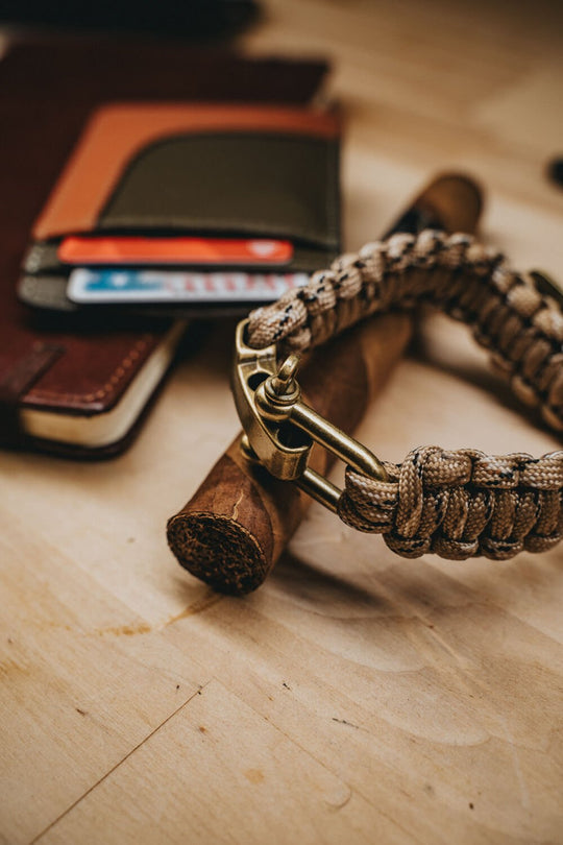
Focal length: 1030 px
Could you tell me how long the red credit card at (174, 250) is in the real world, in cm? -> 7.7 cm
Length of the straight line joining the white credit card at (177, 286) and the red credit card at (174, 250), in cm? -> 1.5 cm
Camera-to-red credit card at (174, 250) range, in cm? -> 34.6 cm
what length is the leather wallet at (193, 185)
I need it in cm. -> 10.8 cm
Along the viewing direction, how far away is the leather wallet at (193, 185), in cm? -> 36.5 cm
